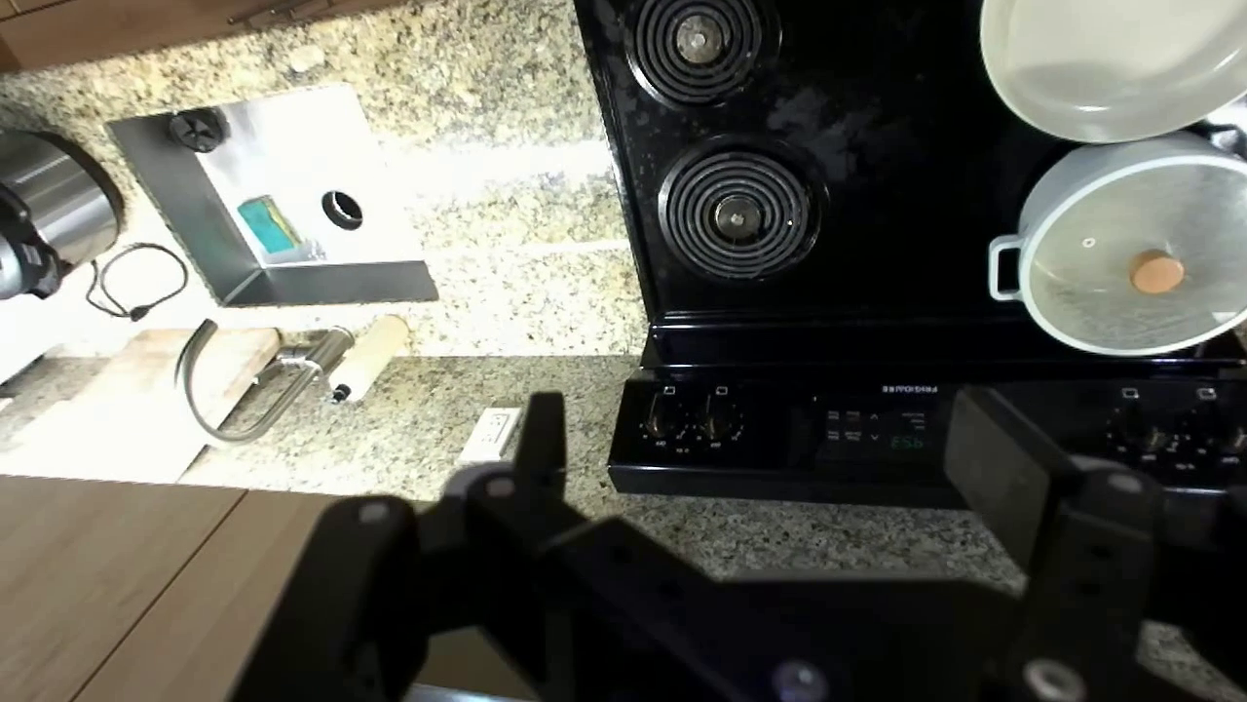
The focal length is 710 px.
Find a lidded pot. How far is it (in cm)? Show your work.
Pixel: (1091, 273)
Endpoints: (1117, 144), (1117, 356)
Size in the image = 356 - 144 = 212 px
True size ~ 23.9 cm
Distance = focal length * true size / size in the image = 710 * 23.9 / 212 = 80.0 cm
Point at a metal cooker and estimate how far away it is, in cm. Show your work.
Pixel: (68, 209)
Endpoints: (62, 136), (62, 281)
Size in the image = 281 - 136 = 145 px
True size ~ 25.4 cm
Distance = focal length * true size / size in the image = 710 * 25.4 / 145 = 124.4 cm
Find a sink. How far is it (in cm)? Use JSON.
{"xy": [331, 286], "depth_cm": 141.3}
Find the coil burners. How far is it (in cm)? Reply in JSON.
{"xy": [736, 214], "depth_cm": 96.8}
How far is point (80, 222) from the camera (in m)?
1.221
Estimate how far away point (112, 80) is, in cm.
114.0
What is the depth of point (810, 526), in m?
0.899
